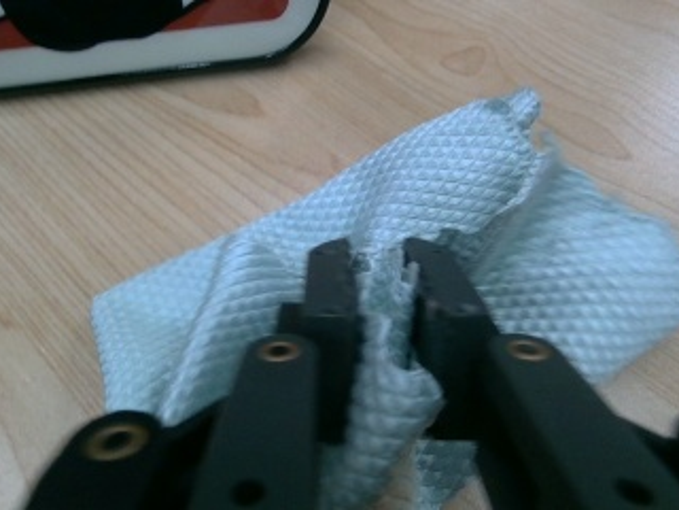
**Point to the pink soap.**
I don't see the pink soap anywhere in the frame.

**Which has the larger depth value, point (51, 234) or the pale blue cloth near (482, 245)? Reply in plain English.**
The farther one is point (51, 234).

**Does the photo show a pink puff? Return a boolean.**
false

